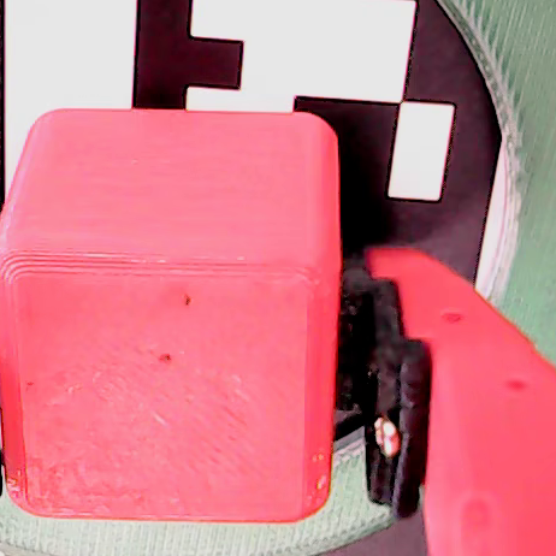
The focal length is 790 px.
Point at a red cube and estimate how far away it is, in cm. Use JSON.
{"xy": [166, 254], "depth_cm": 10.4}
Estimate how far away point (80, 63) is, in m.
0.141
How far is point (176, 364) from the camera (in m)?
0.109
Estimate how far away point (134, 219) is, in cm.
10.8
